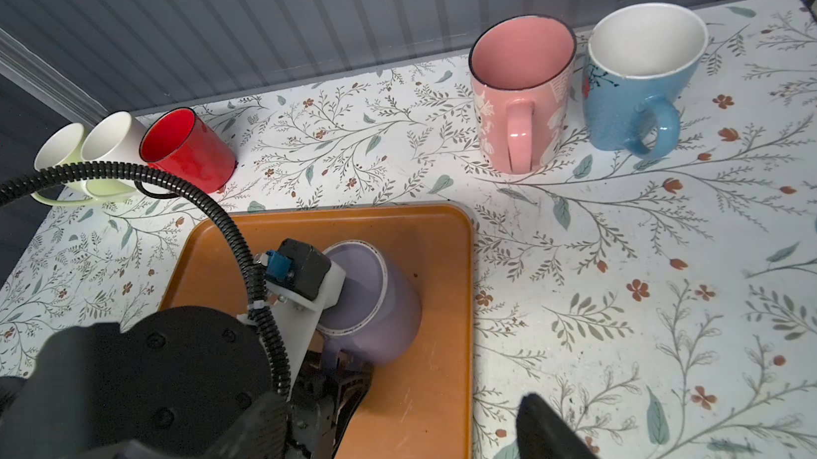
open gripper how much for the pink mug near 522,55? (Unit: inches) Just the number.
3.2
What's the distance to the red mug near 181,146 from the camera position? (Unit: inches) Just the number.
16.8
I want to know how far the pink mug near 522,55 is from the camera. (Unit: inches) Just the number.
12.8
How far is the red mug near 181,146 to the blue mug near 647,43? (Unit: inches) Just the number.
20.5
